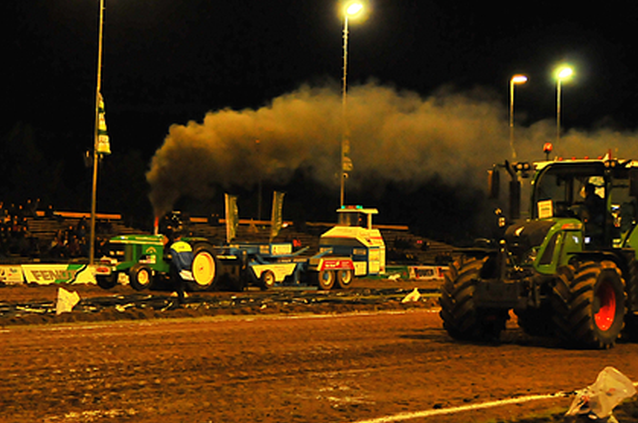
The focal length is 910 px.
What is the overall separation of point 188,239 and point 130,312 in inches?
316

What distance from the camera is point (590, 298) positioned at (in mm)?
12548

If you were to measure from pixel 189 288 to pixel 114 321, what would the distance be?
27.8 feet

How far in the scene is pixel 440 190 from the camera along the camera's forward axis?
50.9 metres

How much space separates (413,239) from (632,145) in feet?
68.6

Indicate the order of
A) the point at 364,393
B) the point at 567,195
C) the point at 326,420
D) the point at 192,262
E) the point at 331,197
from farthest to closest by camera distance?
the point at 331,197 → the point at 192,262 → the point at 567,195 → the point at 364,393 → the point at 326,420

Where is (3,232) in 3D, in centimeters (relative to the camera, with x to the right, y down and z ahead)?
(-1206, 79, 3440)

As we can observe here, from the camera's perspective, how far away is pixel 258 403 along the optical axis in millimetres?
8483

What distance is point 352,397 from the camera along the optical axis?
899 cm

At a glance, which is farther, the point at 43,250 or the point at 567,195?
the point at 43,250

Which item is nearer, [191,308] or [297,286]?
[191,308]

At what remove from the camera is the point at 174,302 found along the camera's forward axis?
1995 cm

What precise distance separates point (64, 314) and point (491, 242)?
774cm

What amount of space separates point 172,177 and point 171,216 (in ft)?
14.4

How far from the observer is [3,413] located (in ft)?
25.3

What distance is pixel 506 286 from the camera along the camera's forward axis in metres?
12.6

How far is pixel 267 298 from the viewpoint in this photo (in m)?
22.6

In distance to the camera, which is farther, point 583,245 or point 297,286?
point 297,286

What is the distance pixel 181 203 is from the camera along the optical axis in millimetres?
30652

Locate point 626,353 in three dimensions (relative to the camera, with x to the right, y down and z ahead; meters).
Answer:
(4.27, 1.98, 12.99)

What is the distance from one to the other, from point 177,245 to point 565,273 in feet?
46.1

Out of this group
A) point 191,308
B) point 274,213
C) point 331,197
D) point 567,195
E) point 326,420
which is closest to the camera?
point 326,420

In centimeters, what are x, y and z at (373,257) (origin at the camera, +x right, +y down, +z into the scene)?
(185, 158, 3116)
